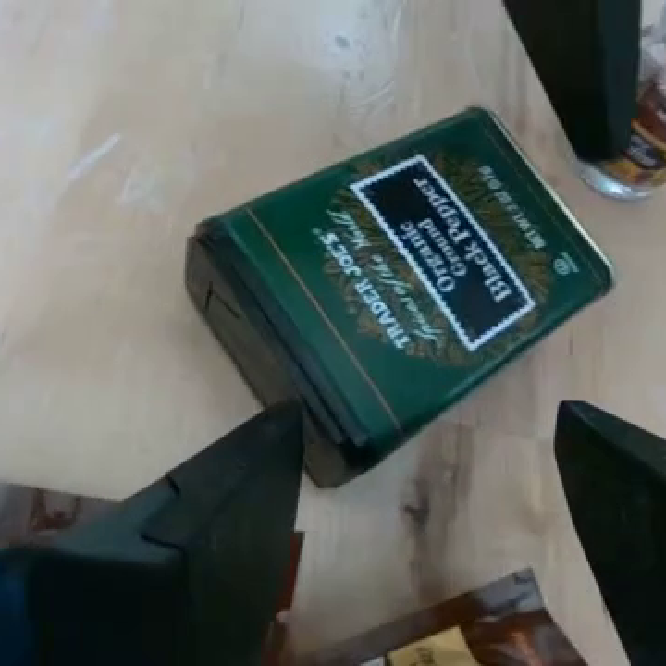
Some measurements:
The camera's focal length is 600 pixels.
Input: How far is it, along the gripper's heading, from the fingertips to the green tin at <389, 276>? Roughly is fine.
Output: About 0.02 metres.
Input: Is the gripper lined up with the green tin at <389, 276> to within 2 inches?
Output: Yes.
